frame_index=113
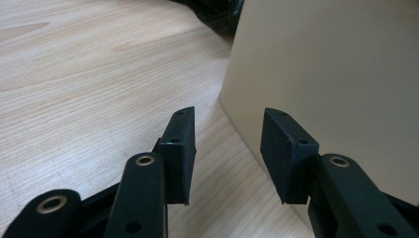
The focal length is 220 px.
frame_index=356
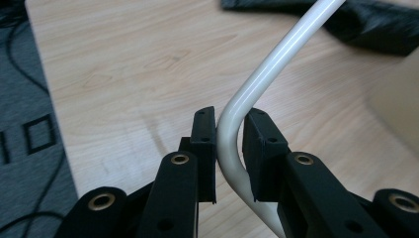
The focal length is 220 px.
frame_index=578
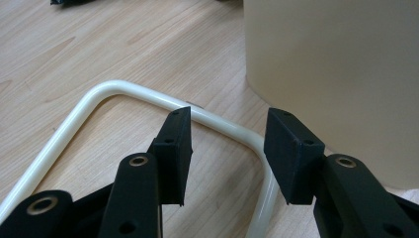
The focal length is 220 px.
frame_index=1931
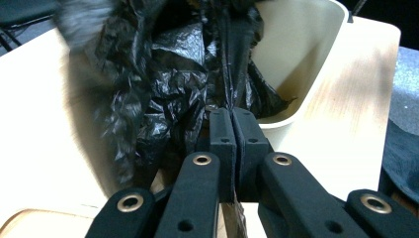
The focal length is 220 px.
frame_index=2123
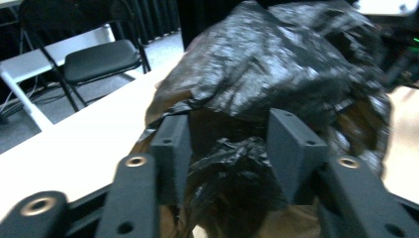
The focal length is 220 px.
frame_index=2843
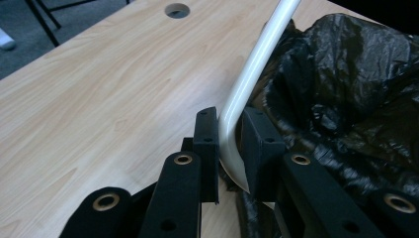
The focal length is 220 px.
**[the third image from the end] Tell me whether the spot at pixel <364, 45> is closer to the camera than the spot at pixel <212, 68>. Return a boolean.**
False

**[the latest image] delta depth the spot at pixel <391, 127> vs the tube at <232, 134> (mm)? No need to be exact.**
Around 93 millimetres, I think.

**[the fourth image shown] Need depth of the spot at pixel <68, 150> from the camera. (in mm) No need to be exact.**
Roughly 264 millimetres.

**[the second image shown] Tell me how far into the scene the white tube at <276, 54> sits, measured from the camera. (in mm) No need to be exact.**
92 millimetres from the camera.

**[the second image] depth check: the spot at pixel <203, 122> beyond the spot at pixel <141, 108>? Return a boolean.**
False

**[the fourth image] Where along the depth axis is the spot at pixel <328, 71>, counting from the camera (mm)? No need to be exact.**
Close to 335 millimetres.

